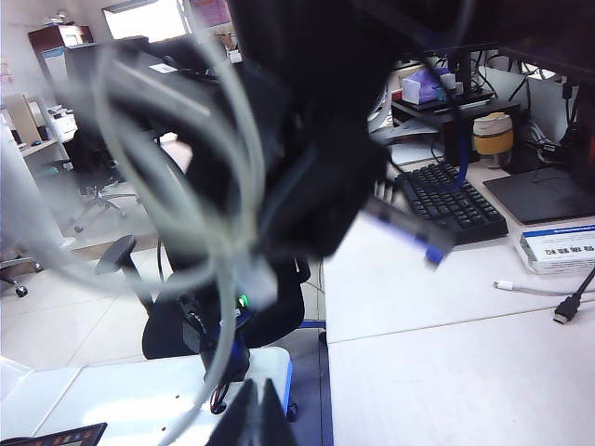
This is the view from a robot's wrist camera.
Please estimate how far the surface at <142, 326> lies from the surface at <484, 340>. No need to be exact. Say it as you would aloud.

two thousand forty-nine millimetres

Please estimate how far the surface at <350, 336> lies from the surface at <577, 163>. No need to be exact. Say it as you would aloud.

six hundred eleven millimetres

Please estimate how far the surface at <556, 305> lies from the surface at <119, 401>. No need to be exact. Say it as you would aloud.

six hundred nine millimetres

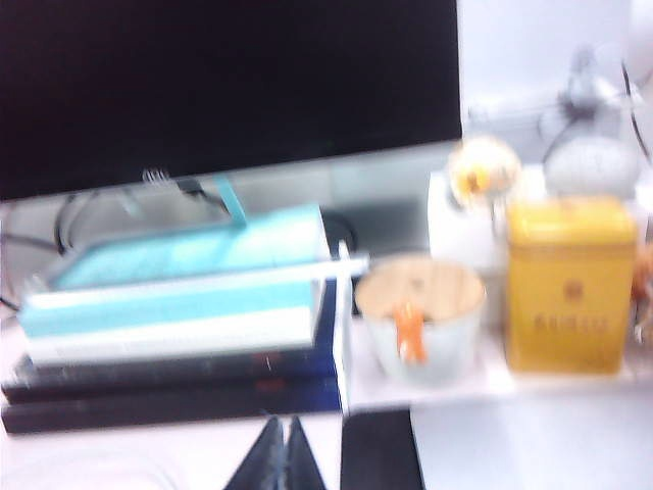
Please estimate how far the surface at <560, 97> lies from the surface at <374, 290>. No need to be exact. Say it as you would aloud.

three hundred sixty-eight millimetres

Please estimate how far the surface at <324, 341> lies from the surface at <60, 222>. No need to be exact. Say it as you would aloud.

four hundred millimetres

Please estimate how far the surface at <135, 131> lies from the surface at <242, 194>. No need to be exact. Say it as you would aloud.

two hundred four millimetres

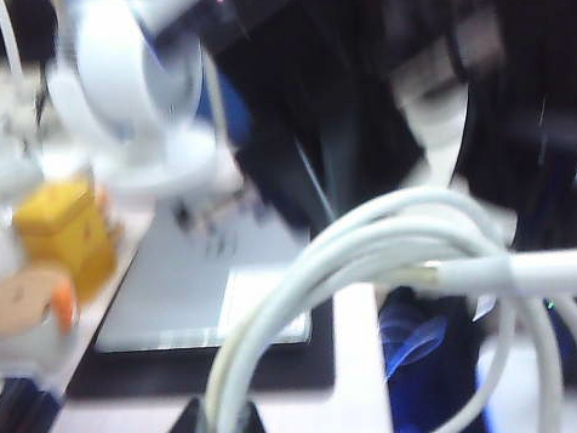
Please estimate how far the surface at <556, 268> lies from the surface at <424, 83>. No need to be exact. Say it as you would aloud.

one hundred fifty-one millimetres

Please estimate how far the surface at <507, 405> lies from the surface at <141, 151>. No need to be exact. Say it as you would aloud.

six hundred thirty-five millimetres

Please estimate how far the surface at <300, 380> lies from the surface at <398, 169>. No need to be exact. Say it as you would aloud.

three hundred sixty-nine millimetres

